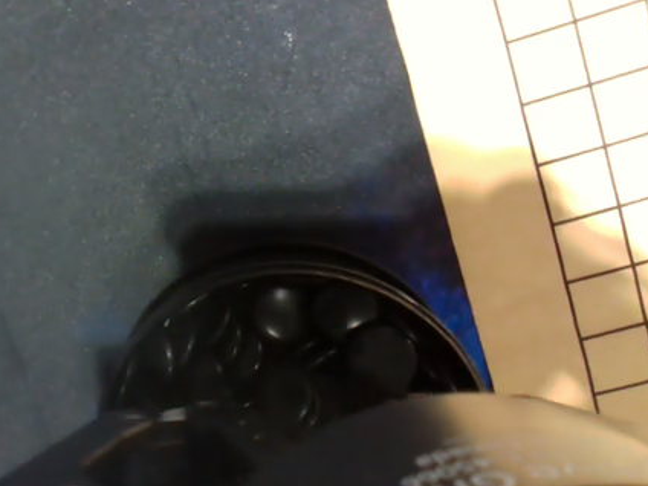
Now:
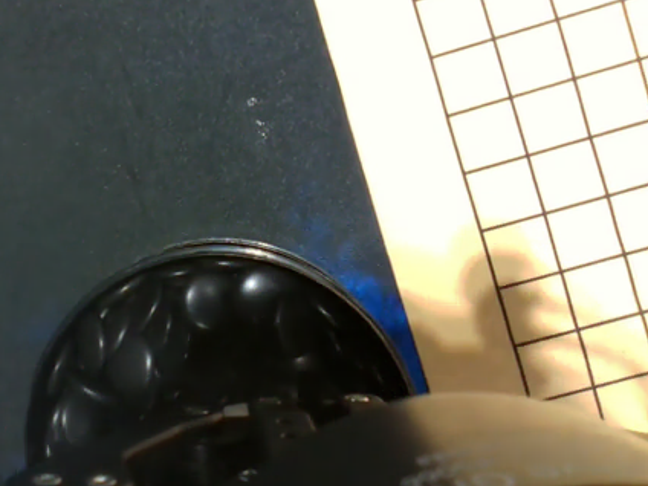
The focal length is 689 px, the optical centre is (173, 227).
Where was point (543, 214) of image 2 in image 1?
[617, 207]
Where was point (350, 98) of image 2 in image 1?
[418, 87]
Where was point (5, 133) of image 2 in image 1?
[53, 130]
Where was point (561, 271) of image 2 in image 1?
[632, 264]
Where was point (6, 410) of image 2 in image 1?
[66, 405]
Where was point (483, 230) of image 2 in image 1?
[554, 223]
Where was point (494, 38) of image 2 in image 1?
[574, 21]
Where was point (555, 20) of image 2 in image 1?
[639, 1]
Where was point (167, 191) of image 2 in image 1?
[223, 188]
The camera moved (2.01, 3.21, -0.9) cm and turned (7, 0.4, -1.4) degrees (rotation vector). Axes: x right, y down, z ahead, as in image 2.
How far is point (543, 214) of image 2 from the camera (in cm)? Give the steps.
Match in image 1: (617, 207)
Lens distortion: small
With the camera's turn undone = (617, 207) rotated by (-7, -0.4, 1.4) degrees = (612, 302)
Shift in y = 302 - 214 = 88 px
Pixels from centre = 302 - 227 = 75 px
Depth = (focal length * move down - pixels from centre * move ahead) / shift = (689 * 3.21 - 75 * (-0.9)) / 88 = (2211.69 - (-67.5)) / 88 = 2279.19 / 88 = 25.9 cm
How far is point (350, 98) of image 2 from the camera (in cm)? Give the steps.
Match in image 1: (418, 87)
Lens distortion: small
With the camera's turn undone = (418, 87) rotated by (-7, -0.4, 1.4) degrees = (411, 179)
Shift in y = 179 - 98 = 81 px
Pixels from centre = 179 - 227 = -48 px
Depth = (focal length * move down - pixels from centre * move ahead) / shift = (689 * 3.21 - (-48) * (-0.9)) / 81 = (2211.69 - 43.2) / 81 = 2168.49 / 81 = 26.8 cm
